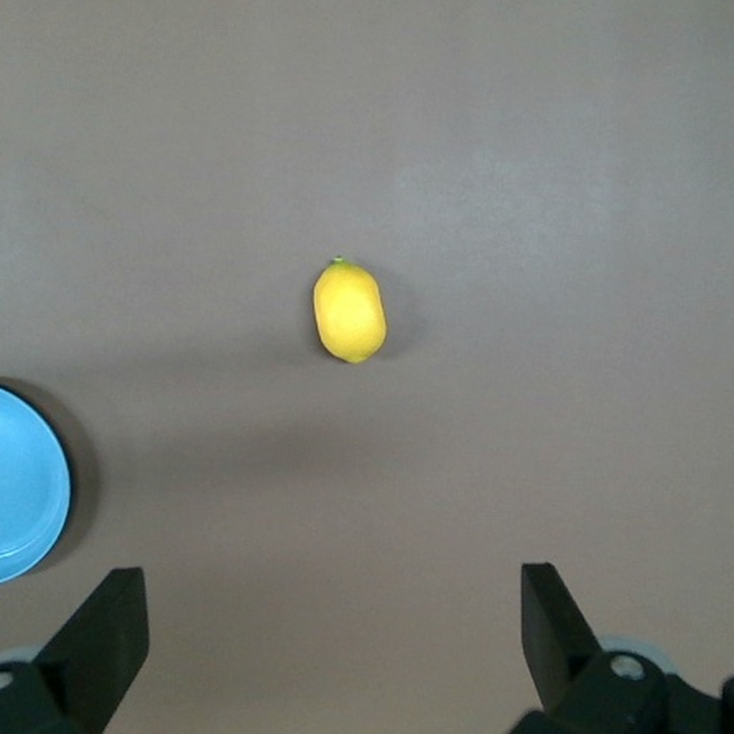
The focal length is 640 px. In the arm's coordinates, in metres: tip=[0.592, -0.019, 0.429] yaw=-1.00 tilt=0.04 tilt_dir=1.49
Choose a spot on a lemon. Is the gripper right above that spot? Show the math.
Lemon: pixel (349, 313)
Going straight down, the gripper lands at: (375, 363)
Offset right in the image ≈ -0.019 m
Offset up in the image ≈ 0.049 m
Image right, in the arm's axes = (cos(yaw), sin(yaw)) = (cos(-1.00), sin(-1.00)) = (0.540, -0.841)
Image up, in the arm's axes = (-sin(yaw), cos(yaw)) = (0.841, 0.540)
Move = offset right × image right + offset up × image up = -0.019 × (0.540, -0.841) + 0.049 × (0.841, 0.540) = (0.031, 0.042) m
New position = tip + move = (0.592, -0.019) + (0.031, 0.042) = (0.623, 0.023) m
Length of the move = √(0.031² + 0.042²) = 0.052 m
Lined up (within 0.02 m)? 0.052 ≥ 0.02, so no
